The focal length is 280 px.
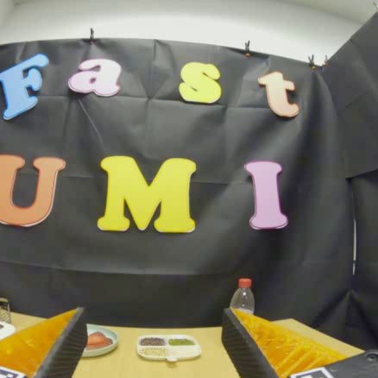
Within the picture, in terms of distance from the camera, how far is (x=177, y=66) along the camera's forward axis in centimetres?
115.7

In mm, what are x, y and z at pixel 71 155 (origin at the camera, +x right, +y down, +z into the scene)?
(-450, -148, 996)

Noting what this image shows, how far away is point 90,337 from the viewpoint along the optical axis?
60.4cm

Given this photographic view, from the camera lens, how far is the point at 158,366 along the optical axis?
19.61 inches

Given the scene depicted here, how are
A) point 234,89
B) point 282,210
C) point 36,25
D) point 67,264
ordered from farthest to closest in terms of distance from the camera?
1. point 36,25
2. point 234,89
3. point 282,210
4. point 67,264

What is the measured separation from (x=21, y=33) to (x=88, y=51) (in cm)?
80.3

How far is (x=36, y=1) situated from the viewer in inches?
55.34

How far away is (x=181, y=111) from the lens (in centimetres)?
111.0

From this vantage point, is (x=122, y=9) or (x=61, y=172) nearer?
(x=61, y=172)

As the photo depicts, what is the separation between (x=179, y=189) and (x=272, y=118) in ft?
1.823

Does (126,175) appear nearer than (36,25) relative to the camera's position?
Yes

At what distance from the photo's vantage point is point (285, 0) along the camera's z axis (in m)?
1.668

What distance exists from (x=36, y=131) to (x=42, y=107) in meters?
0.129

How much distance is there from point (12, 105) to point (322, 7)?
8.179 ft

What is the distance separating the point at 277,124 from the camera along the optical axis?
116.0 centimetres

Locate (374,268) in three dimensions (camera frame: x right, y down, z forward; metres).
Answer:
(0.754, 0.362, 0.888)

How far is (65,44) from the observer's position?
108.1 centimetres
